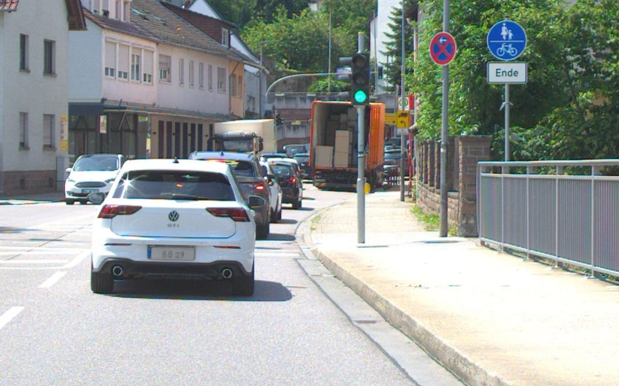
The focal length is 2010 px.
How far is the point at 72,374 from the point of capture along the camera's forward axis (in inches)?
529

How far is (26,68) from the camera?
240 feet

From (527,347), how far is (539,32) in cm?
1635

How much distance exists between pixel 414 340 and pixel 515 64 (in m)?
14.2

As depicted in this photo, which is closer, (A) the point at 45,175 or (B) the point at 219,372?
(B) the point at 219,372

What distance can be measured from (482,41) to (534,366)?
2415 centimetres

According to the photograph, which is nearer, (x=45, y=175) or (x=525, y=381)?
(x=525, y=381)

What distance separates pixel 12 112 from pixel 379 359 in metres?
59.5

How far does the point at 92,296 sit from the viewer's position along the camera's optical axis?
20.7m

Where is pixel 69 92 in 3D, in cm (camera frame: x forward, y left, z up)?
(7892, 946, 394)

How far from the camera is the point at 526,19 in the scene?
98.9 ft

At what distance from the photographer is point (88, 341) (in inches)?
618

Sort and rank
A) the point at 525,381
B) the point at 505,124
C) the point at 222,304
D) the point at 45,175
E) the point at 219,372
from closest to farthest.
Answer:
the point at 525,381, the point at 219,372, the point at 222,304, the point at 505,124, the point at 45,175

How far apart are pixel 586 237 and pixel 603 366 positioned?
1087cm

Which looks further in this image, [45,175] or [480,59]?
[45,175]

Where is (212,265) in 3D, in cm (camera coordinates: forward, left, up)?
(2053, 100, -74)

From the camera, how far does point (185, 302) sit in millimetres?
20246

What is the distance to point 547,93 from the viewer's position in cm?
3652

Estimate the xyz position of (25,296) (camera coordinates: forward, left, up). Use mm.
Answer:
(20382, 2893, -1050)

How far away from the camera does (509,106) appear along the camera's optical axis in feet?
121

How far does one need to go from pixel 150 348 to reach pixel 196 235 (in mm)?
5426

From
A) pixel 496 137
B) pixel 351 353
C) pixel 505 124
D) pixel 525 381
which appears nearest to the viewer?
pixel 525 381

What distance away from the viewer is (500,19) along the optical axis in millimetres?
30150
